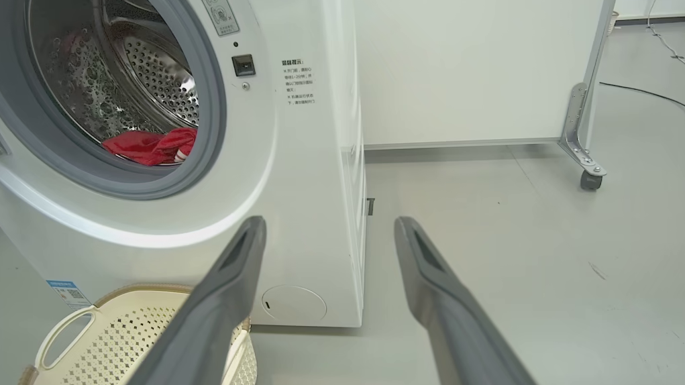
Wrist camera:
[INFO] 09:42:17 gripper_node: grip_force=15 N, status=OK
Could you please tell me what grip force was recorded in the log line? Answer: It was 15 N.
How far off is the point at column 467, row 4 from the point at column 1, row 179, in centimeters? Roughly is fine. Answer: 91 centimetres
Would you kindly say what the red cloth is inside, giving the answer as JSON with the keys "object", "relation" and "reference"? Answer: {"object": "red cloth", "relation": "in", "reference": "washing machine drum"}
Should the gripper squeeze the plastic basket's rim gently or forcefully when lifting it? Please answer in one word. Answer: Gently
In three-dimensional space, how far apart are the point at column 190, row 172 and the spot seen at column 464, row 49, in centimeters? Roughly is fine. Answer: 70 centimetres
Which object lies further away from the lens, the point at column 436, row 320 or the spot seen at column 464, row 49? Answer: The spot seen at column 464, row 49
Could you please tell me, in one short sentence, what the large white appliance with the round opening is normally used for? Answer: It is normally used for washing clothes.
